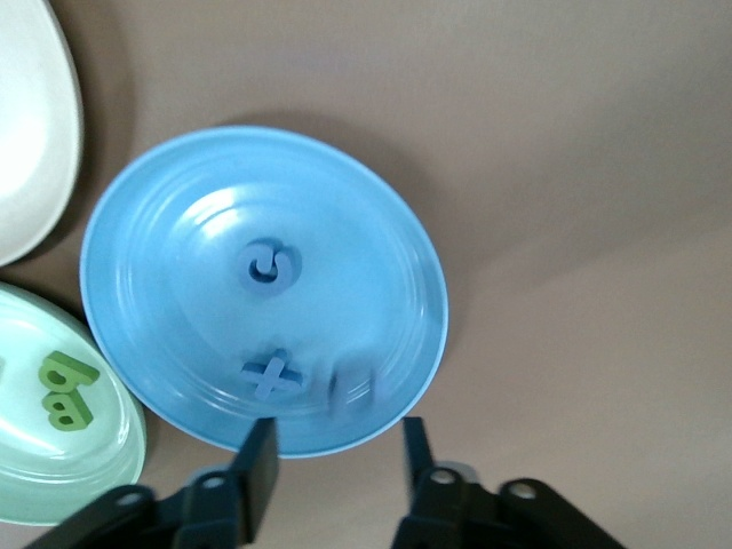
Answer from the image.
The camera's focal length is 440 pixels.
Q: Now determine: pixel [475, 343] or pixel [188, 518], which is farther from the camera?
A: pixel [475, 343]
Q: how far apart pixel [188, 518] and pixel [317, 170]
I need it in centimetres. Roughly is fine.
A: 16
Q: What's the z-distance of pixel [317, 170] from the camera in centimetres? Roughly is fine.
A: 22
